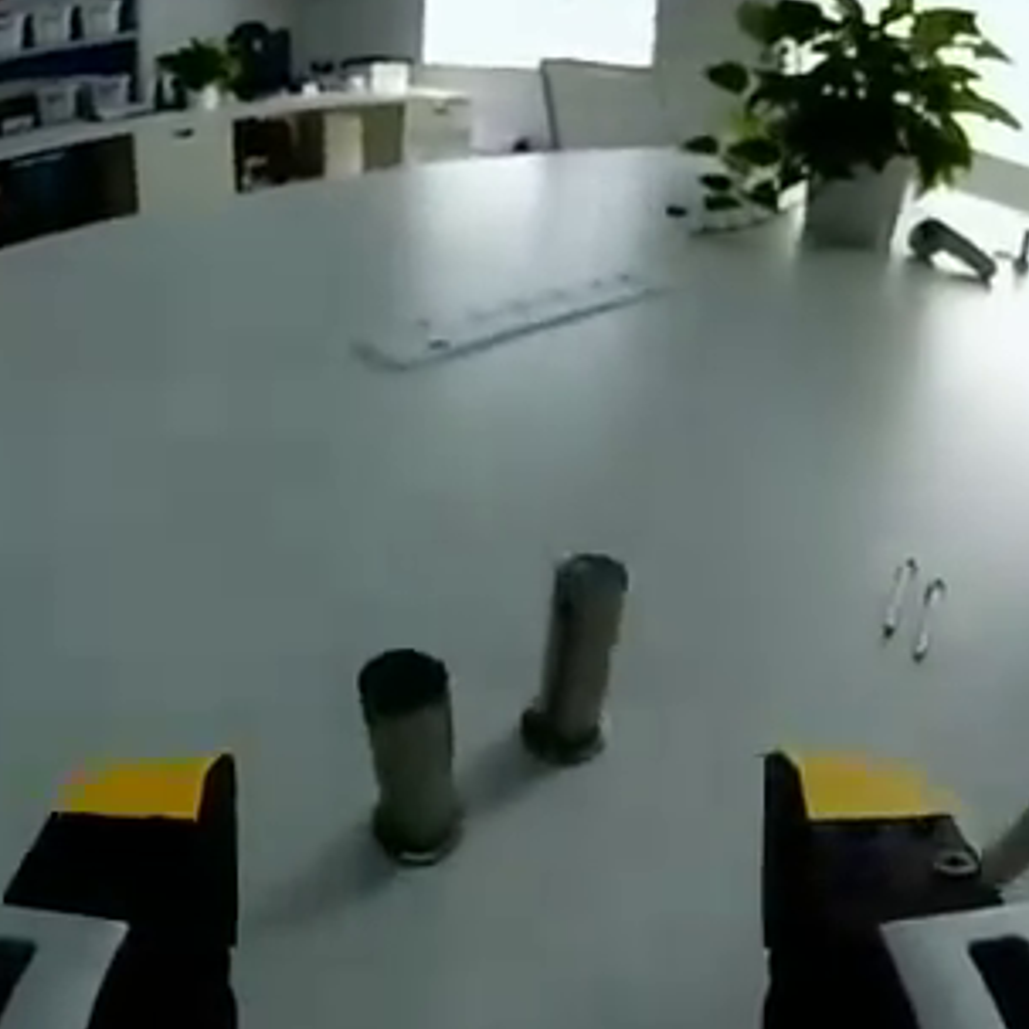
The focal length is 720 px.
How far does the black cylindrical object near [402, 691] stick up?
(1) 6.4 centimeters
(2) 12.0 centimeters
(1)
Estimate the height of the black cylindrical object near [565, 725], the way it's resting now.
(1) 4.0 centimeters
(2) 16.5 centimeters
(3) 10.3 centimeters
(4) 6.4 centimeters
(4)
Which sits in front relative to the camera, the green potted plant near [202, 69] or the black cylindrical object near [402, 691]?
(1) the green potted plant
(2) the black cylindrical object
(2)
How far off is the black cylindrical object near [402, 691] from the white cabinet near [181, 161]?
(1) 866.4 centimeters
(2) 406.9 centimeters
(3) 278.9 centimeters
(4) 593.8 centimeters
(3)
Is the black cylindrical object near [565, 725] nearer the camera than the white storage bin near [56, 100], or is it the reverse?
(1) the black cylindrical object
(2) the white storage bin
(1)
